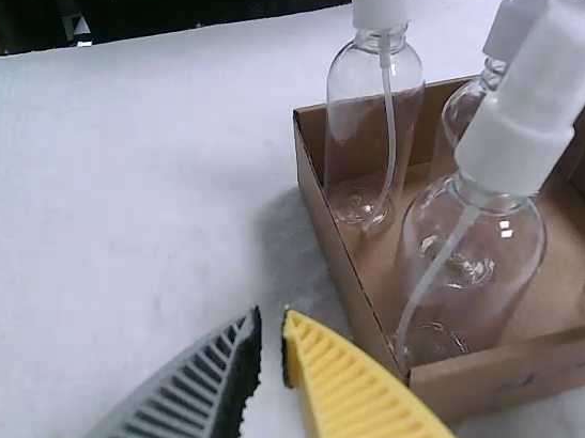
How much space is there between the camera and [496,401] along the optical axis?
0.660 feet

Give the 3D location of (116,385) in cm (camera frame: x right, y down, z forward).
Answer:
(-8.2, 7.7, 22.4)

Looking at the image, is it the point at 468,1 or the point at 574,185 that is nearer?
the point at 574,185

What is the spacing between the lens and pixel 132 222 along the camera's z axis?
0.292 meters

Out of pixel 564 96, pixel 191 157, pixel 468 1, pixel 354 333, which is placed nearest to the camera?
pixel 564 96

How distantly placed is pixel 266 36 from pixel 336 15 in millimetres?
74

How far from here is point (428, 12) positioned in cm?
45.5

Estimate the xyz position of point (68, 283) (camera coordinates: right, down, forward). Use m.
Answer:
(-0.121, 0.035, 0.264)

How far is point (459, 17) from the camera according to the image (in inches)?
17.56

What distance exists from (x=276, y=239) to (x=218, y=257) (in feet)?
0.113

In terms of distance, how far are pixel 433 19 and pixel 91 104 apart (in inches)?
12.09

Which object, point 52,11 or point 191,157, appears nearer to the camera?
point 191,157

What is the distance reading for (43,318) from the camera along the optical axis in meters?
0.250

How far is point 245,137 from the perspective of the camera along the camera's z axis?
0.342 m

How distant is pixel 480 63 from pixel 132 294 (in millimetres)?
318

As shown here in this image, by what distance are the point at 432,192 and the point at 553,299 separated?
0.138 metres

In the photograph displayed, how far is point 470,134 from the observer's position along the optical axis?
0.133 meters

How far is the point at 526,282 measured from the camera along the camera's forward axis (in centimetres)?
16.1

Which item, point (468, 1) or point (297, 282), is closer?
point (297, 282)

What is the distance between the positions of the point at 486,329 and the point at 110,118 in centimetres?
30.0

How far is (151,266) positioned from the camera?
269 mm

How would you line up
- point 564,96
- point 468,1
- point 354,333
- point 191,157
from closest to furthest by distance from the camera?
point 564,96 → point 354,333 → point 191,157 → point 468,1

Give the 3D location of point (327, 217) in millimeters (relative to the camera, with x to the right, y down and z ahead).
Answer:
(17, -1, 229)
